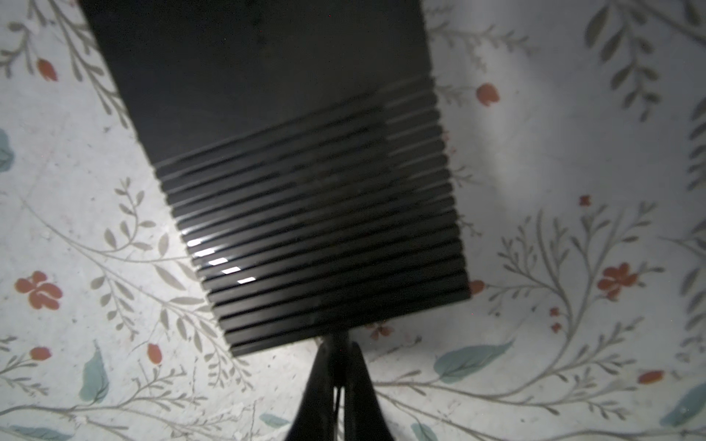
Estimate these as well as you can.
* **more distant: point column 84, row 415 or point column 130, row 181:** Point column 84, row 415
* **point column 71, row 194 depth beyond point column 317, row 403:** 2.2 cm
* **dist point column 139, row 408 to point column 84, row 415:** 2.7 cm
